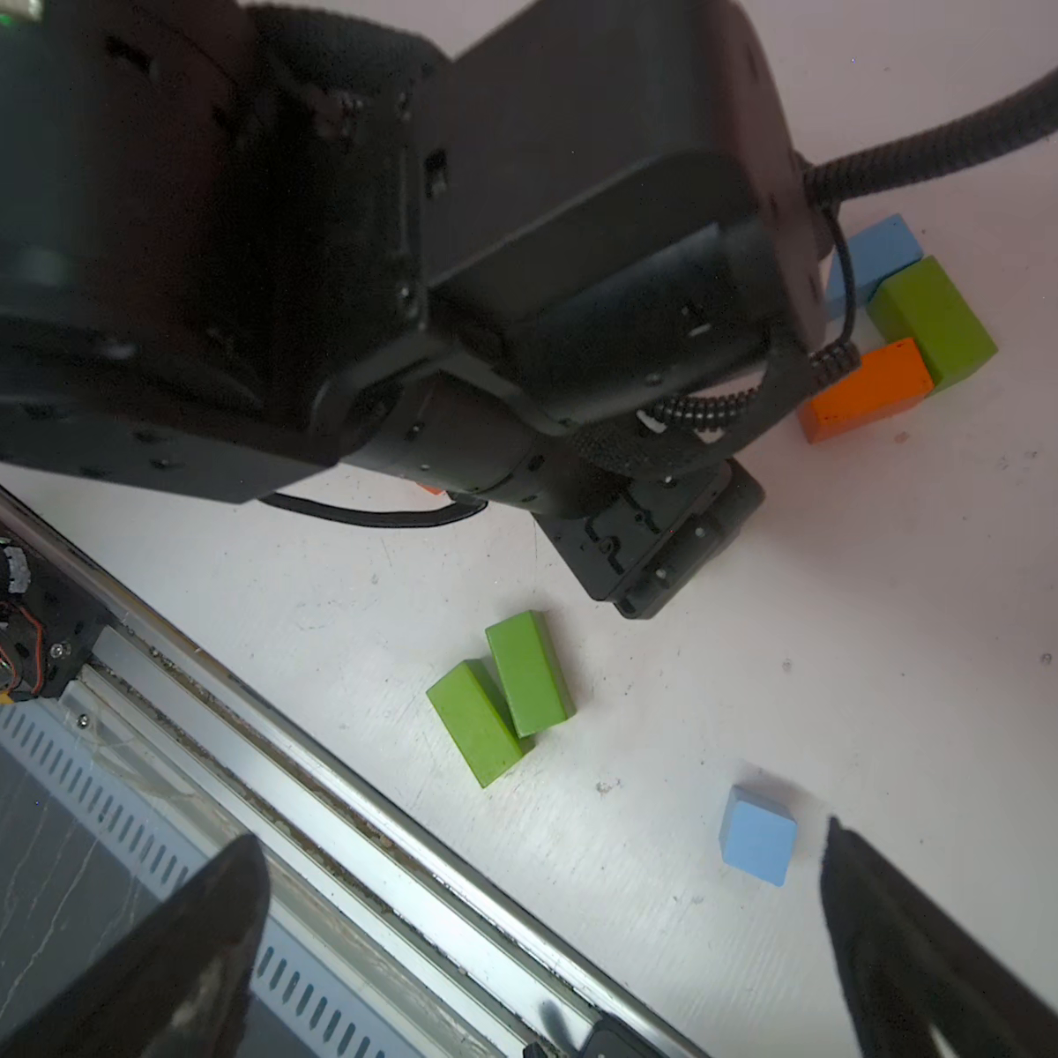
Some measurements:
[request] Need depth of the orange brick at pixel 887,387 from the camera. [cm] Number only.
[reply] 32.1
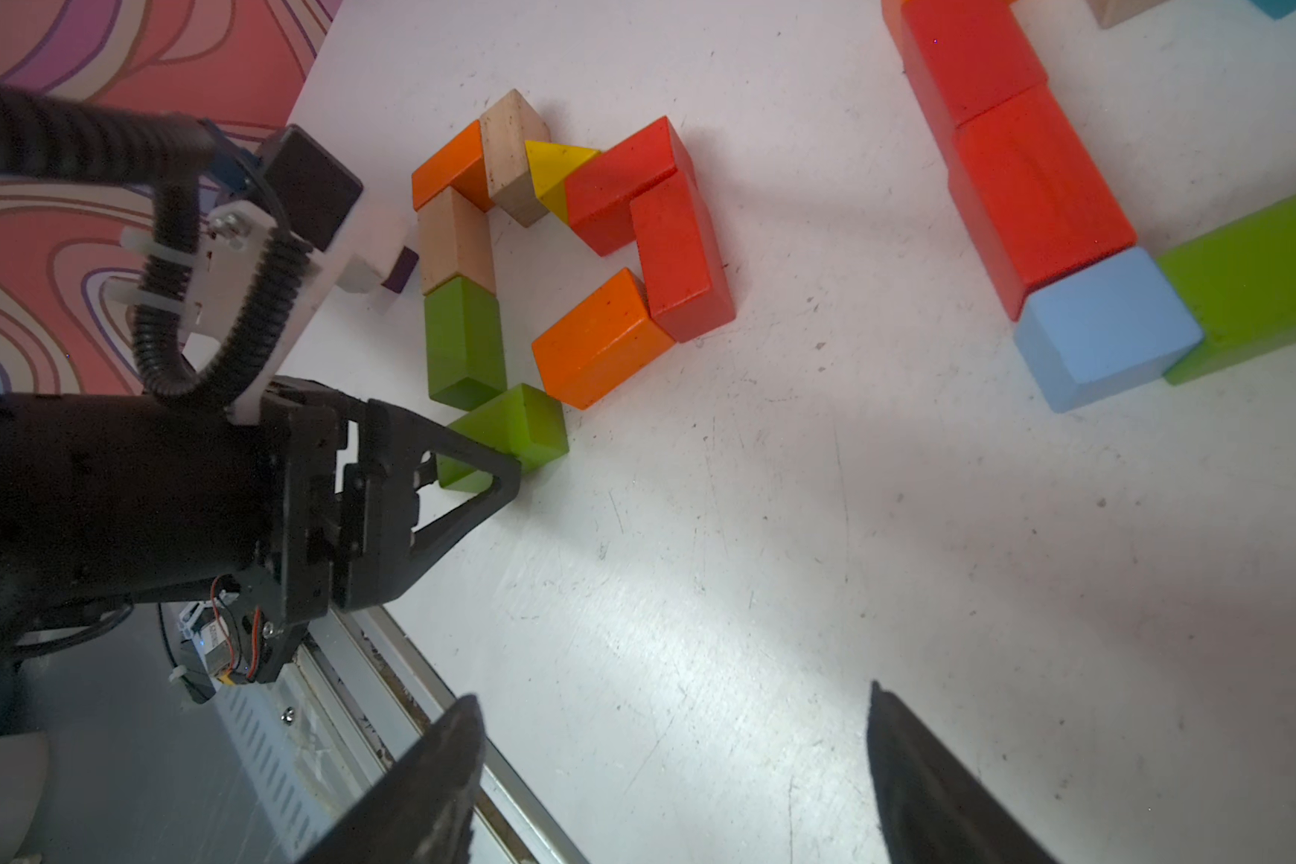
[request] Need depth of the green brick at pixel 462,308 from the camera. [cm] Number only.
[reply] 27.6
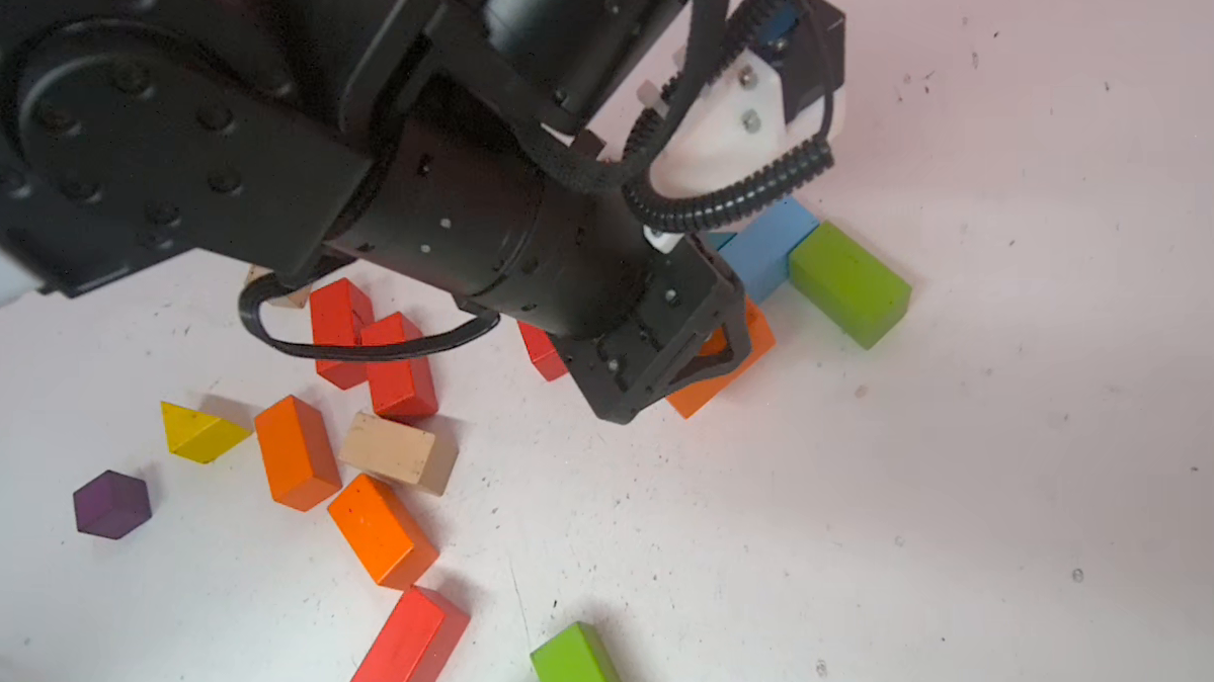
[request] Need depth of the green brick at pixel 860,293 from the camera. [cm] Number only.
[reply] 36.9
